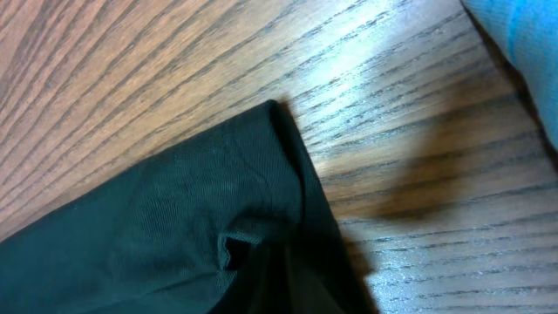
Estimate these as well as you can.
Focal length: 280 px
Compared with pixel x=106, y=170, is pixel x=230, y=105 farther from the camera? nope
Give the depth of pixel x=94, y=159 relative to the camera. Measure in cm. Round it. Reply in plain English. 15 cm from the camera.
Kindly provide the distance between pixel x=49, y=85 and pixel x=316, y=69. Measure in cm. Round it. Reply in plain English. ~15 cm
